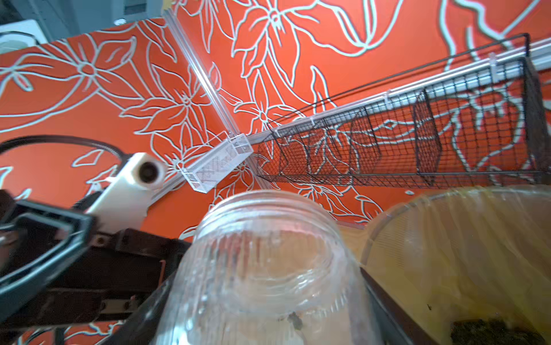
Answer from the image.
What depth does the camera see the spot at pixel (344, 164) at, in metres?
0.593
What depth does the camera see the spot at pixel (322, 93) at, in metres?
0.511
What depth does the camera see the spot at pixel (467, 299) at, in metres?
0.320
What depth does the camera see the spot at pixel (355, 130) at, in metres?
0.510
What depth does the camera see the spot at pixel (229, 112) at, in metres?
0.867
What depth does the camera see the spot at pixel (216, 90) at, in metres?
0.838
